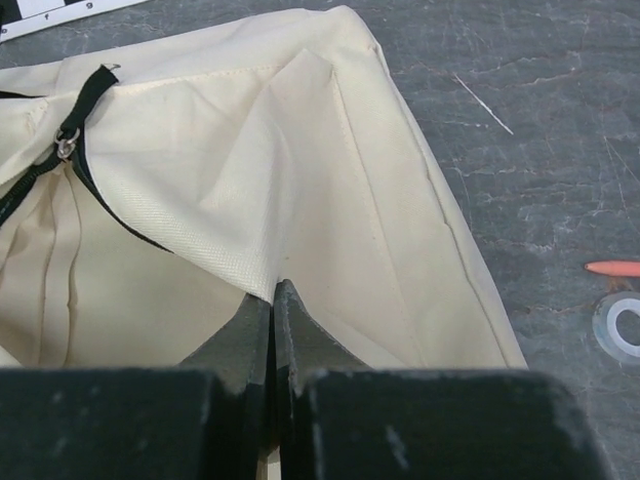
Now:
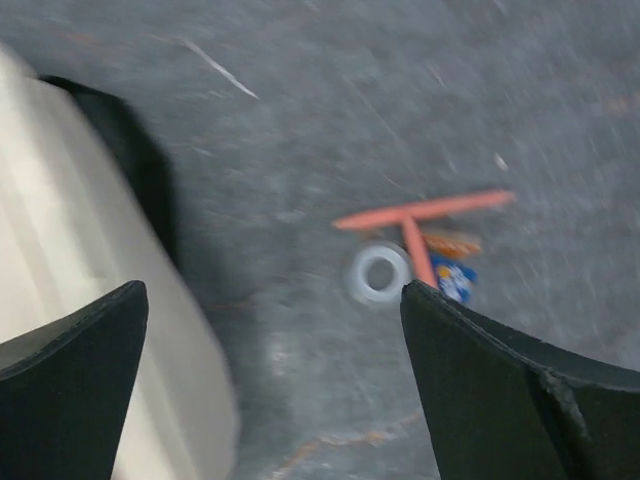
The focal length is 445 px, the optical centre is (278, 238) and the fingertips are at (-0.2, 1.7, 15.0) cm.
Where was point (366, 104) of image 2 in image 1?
[622, 162]
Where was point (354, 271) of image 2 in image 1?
[603, 319]
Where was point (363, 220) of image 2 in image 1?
[619, 269]
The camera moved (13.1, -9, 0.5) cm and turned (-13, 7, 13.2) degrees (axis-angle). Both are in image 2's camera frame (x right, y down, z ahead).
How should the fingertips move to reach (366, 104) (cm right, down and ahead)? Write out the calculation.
Same point in image 1: (622, 162)
Lens distortion: small
Corrected for the turn = (622, 162) rotated by (13, -7, -13.2) degrees = (530, -9)
Parallax in x = 530 - 366 = 164 px
Pixels from centre = 530 - 278 = 252 px
Depth = (focal length * move right - pixels from centre * move ahead) / parallax = (445 * 13.1 - 252 * 0.5) / 164 = (5829.5 - 126) / 164 = 5703.5 / 164 = 34.8 cm
Right of the camera = (x - centre x) * depth / focal length = (366 - 278) * 34.8 / 445 = 6.9 cm
Down from the camera = (y - centre y) * depth / focal length = (104 - 238) * 34.8 / 445 = -10.5 cm
From the fingertips = (right, down, depth) - fingertips = (6.9, -10.5, 34.8) - (-0.2, 1.7, 15.0) = (7.1, -12.2, 19.8) cm
Between the fingers? no
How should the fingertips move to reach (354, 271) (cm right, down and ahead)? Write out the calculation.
Same point in image 1: (603, 319)
Lens distortion: small
Corrected for the turn = (603, 319) rotated by (13, -7, -13.2) degrees = (525, 151)
Parallax in x = 525 - 354 = 171 px
Pixels from centre = 525 - 278 = 247 px
Depth = (focal length * move right - pixels from centre * move ahead) / parallax = (445 * 13.1 - 247 * 0.5) / 171 = (5829.5 - 123.5) / 171 = 5706 / 171 = 33.4 cm
Right of the camera = (x - centre x) * depth / focal length = (354 - 278) * 33.4 / 445 = 5.7 cm
Down from the camera = (y - centre y) * depth / focal length = (271 - 238) * 33.4 / 445 = 2.5 cm
From the fingertips = (right, down, depth) - fingertips = (5.7, 2.5, 33.4) - (-0.2, 1.7, 15.0) = (5.9, 0.8, 18.4) cm
Between the fingers? no
